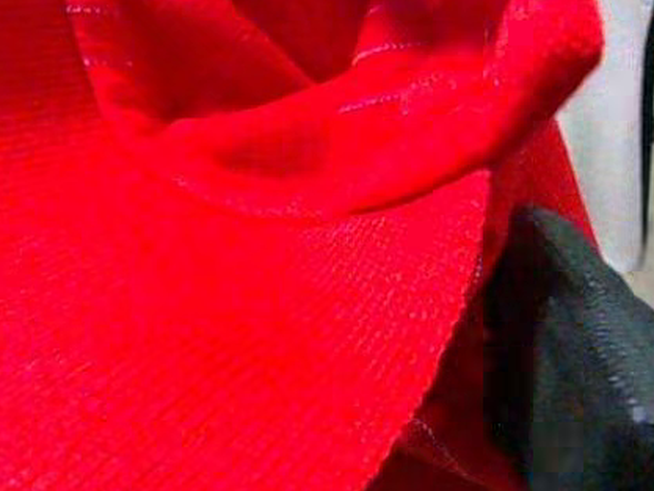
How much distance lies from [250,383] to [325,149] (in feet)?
0.109

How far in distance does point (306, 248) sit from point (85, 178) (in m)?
0.030

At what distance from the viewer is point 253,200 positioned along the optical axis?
80 mm

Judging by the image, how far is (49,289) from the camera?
0.230 ft

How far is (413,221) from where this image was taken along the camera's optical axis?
0.219 ft

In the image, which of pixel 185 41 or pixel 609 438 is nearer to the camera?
pixel 609 438

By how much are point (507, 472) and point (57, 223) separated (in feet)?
0.204

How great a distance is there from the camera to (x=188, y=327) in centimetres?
6.7

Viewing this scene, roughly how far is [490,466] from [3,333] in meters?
0.058

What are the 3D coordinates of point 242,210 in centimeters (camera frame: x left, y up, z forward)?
(1.1, 0.4, 7.8)

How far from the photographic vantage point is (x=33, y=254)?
7.2cm

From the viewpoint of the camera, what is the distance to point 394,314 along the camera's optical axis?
6.1cm

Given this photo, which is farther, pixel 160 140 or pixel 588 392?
pixel 160 140

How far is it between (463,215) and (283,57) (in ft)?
0.138

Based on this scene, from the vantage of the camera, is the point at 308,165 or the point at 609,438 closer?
the point at 609,438

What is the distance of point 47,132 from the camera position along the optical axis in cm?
8.0

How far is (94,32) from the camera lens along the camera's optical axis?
8.2cm

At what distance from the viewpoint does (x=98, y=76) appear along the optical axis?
8.3 cm

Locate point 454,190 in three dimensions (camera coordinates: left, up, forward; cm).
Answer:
(-1.4, 0.6, 6.6)

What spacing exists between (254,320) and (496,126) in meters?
0.032

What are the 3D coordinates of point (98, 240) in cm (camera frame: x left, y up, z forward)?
(2.6, 0.1, 7.3)
